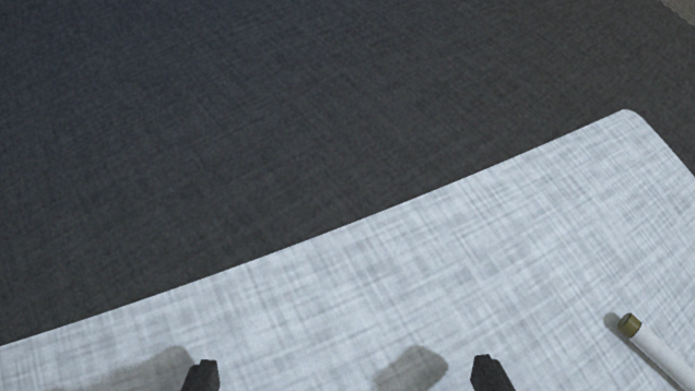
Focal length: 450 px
how far ahead along the gripper direction is the spot at column 346, row 173
Use inches.
=> Approx. 3.7 in
Say whether the pen is left of the gripper.
=> No
how far the spot at column 82, row 165 from gripper fingers
Use inches.
=> Approx. 7.1 in
Check the distance from my fingertips to the spot at column 77, row 154. Use inches.
=> Approx. 7.5 in
